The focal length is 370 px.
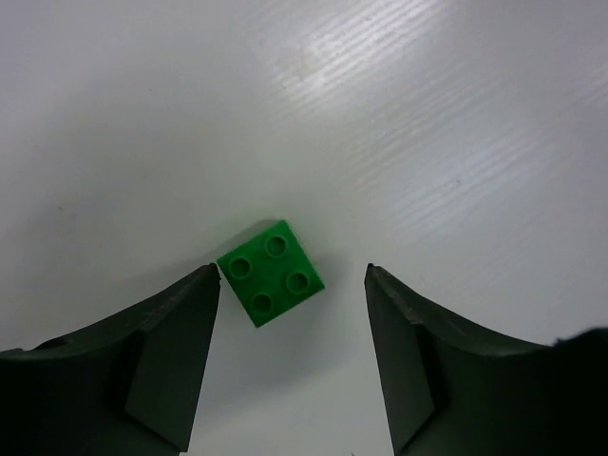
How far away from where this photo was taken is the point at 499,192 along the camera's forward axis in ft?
0.573

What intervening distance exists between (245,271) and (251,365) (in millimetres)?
61

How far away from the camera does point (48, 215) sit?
14.5cm

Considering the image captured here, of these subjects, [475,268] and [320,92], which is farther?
[475,268]

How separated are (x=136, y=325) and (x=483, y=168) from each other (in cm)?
15.5

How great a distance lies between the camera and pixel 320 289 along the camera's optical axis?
14.7 cm

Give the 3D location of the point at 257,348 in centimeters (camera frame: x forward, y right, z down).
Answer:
(17.8, -2.4, 5.7)

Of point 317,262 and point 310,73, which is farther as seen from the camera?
point 317,262

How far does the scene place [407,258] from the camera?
17.7 centimetres

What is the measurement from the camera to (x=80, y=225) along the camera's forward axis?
0.149 m

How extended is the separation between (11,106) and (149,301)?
0.094 m

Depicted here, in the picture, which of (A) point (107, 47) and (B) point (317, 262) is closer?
(A) point (107, 47)

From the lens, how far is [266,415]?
0.190 metres

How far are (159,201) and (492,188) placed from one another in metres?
0.149

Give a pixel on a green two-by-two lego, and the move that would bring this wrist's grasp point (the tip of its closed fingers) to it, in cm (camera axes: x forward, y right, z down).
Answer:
(271, 272), offset (-0.3, -0.8, -0.1)

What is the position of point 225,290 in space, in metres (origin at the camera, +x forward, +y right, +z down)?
(0.167, -0.037, 0.028)

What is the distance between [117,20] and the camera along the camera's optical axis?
0.130 m

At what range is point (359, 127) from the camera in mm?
155
